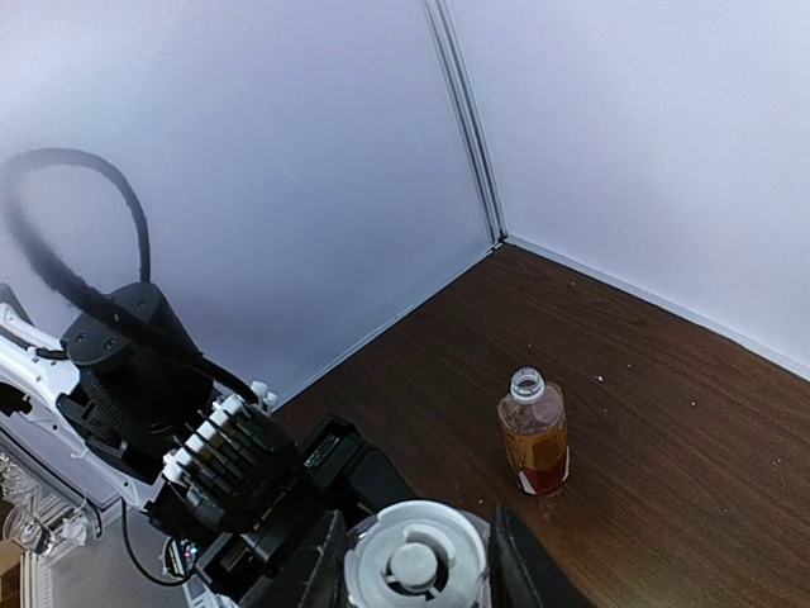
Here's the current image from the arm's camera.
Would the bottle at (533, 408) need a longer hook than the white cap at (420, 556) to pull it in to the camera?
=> yes
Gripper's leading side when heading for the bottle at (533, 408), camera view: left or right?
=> right
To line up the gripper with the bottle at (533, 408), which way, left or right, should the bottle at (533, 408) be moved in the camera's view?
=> left
